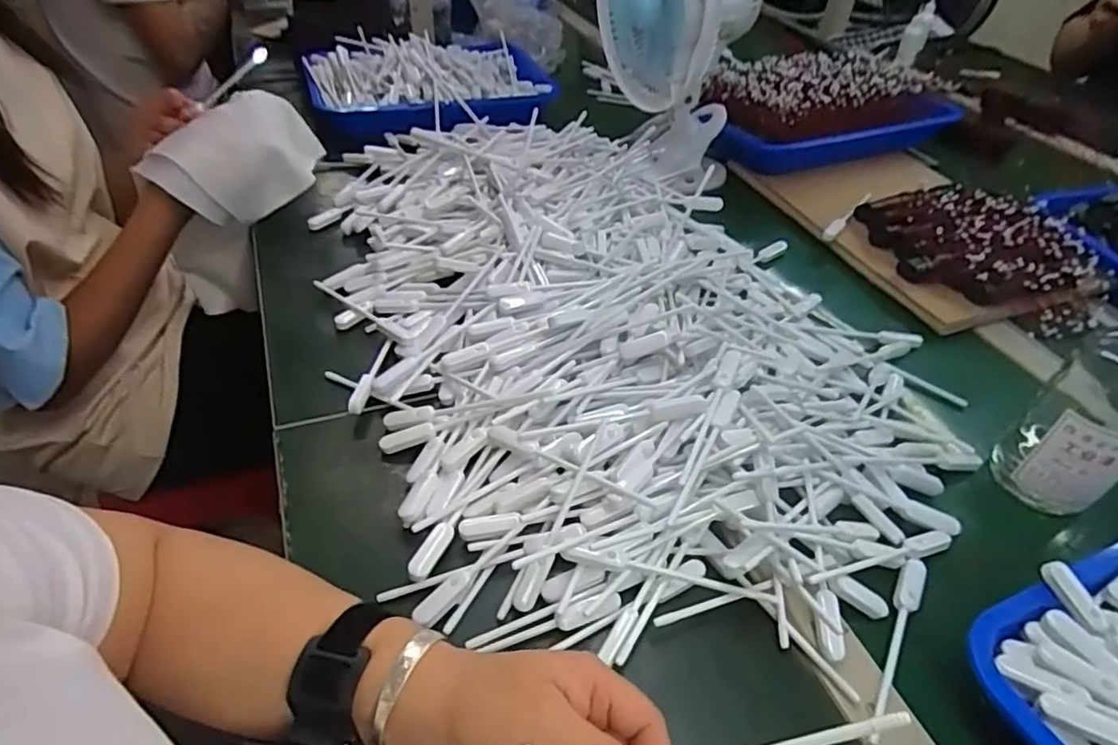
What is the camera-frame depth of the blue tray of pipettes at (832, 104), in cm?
92.8
